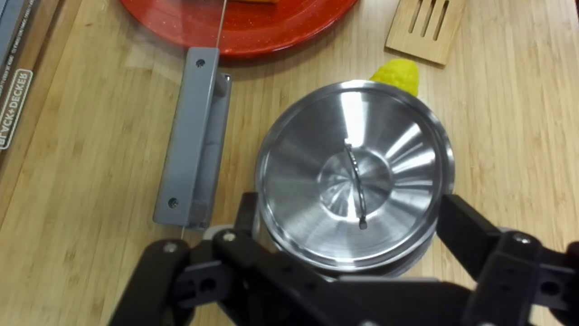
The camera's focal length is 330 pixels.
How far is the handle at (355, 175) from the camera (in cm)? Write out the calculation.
Real span ~ 5.3 cm
Opposite edges: (349, 143), (365, 228)
Span in pixels = sqrt((365 - 349)**2 + (228 - 143)**2) = 86 px
Distance from the camera = focal length * real span / span in pixels = 330 * 5.3 / 86 = 20.3 cm
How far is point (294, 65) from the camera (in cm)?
30.8
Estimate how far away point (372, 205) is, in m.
0.20
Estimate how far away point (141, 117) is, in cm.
30.0
